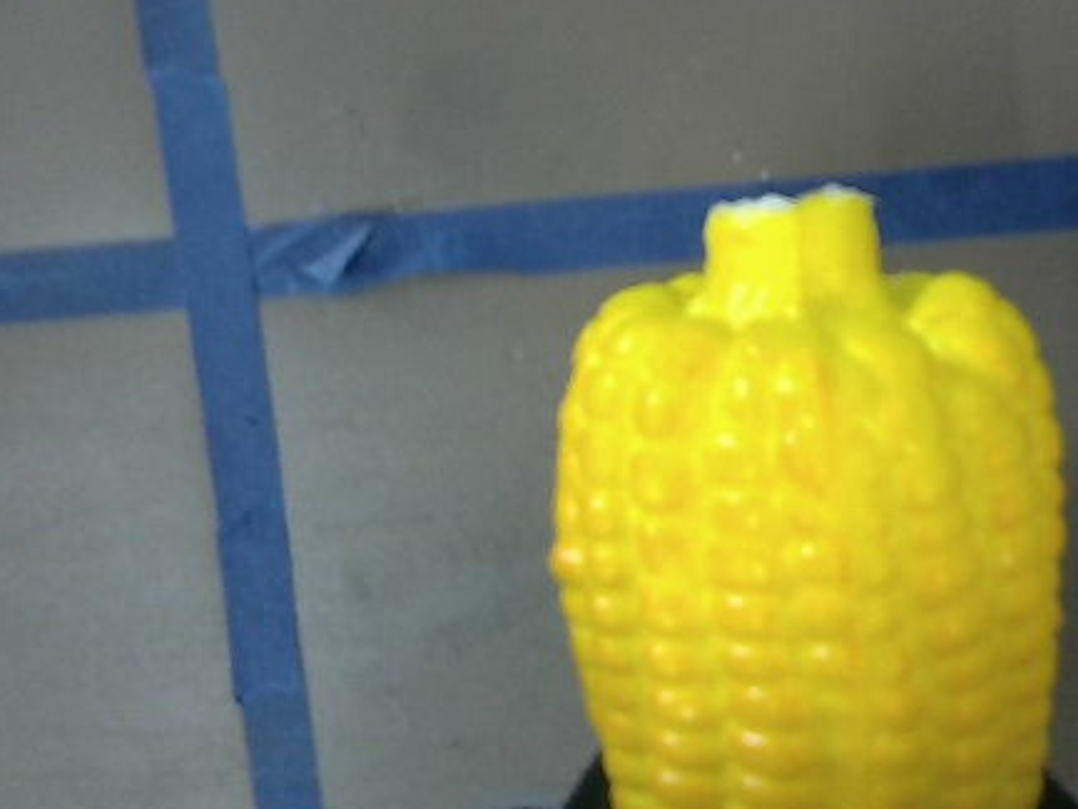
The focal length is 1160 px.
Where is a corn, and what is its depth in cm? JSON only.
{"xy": [810, 506], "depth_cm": 9.1}
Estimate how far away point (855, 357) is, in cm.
9.6
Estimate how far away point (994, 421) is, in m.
0.098
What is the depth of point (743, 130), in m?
0.158
